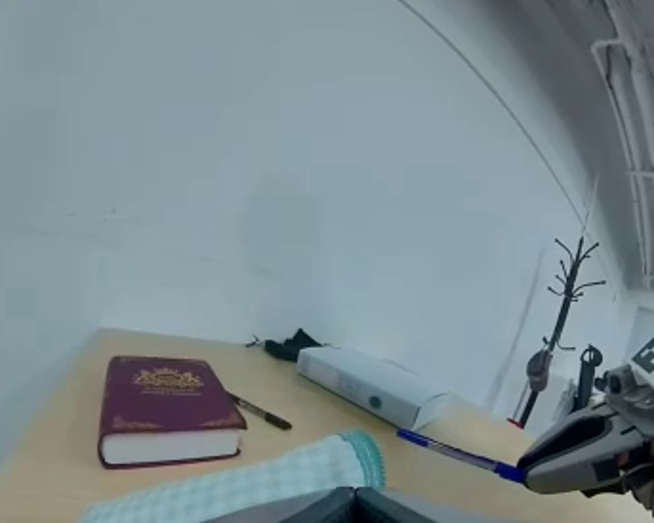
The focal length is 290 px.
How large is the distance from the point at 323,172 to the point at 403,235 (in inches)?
14.62

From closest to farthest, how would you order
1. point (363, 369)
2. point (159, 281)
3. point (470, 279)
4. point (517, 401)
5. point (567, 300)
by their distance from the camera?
1. point (363, 369)
2. point (159, 281)
3. point (470, 279)
4. point (567, 300)
5. point (517, 401)

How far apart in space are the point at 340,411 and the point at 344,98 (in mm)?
897

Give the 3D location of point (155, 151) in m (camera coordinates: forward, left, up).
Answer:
(0.671, 0.411, 0.285)

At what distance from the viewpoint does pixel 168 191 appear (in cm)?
69.3

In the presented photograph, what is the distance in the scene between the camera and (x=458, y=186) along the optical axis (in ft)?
3.88

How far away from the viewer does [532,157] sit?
58.69 inches

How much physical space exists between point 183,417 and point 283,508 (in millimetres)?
264

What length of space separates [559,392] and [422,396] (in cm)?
199.1

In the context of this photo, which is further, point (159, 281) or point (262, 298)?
point (262, 298)

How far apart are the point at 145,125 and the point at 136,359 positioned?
1.869 feet

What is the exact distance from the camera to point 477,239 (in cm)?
127.7

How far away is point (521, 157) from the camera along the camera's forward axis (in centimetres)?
142.3

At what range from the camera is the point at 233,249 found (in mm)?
775

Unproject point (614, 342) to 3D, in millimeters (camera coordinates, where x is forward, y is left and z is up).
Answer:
(3104, -4382, -907)

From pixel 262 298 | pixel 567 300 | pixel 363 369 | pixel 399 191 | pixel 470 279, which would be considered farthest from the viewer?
pixel 567 300

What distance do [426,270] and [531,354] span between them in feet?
4.68

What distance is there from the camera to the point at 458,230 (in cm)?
120.4

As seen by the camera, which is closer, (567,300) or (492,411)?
(567,300)

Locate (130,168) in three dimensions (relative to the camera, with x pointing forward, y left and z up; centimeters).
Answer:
(64.5, 46.2, 24.3)

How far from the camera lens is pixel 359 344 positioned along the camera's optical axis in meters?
0.99

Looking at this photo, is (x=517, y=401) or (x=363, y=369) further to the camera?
(x=517, y=401)

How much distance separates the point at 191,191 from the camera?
71.9 centimetres
